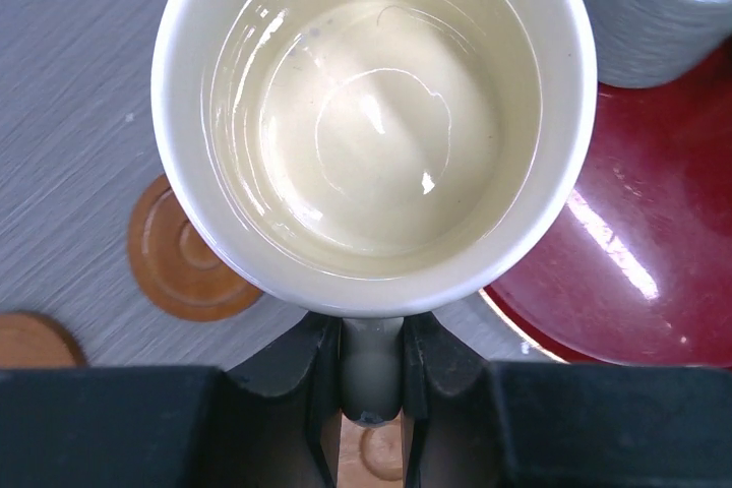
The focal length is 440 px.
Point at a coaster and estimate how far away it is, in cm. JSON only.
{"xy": [192, 287], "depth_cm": 30.1}
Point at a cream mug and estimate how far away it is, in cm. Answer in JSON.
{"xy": [372, 124], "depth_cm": 12.7}
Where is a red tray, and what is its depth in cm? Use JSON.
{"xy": [660, 280], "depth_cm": 27.4}
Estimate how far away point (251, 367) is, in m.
0.08
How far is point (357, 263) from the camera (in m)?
0.12
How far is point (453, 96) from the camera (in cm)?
12.3
